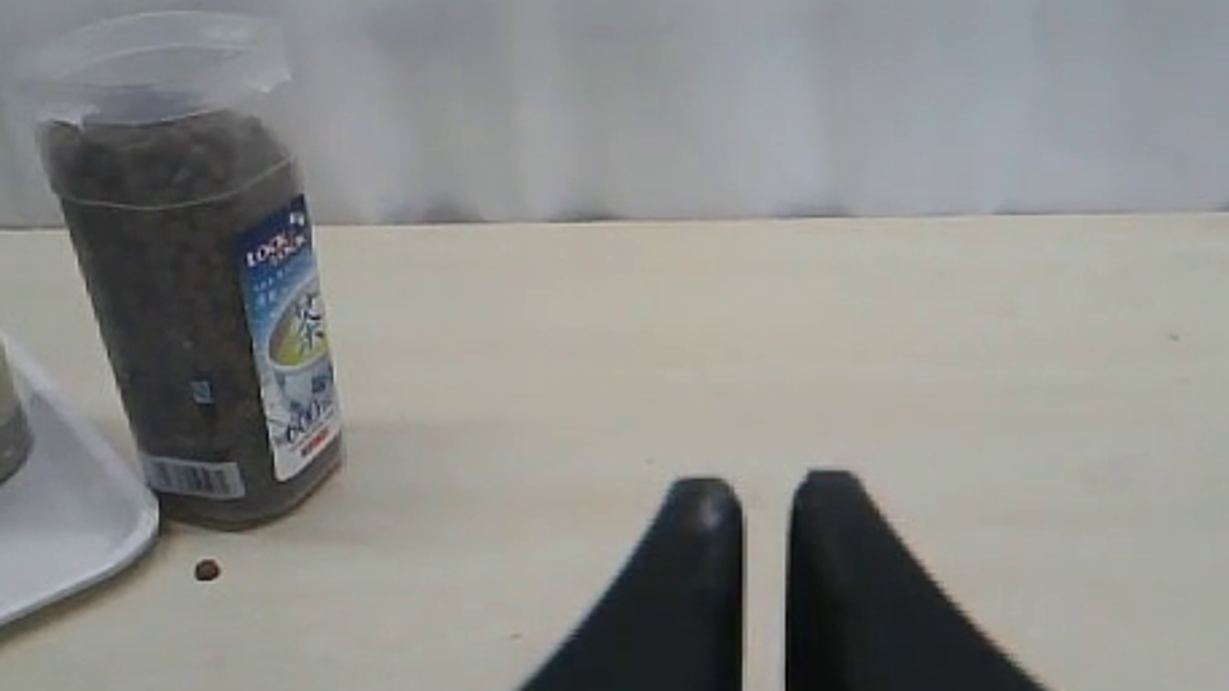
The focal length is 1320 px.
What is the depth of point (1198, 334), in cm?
59.2
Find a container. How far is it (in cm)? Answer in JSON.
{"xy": [173, 176], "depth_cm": 41.4}
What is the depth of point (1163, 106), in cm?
68.7
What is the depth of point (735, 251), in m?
0.683
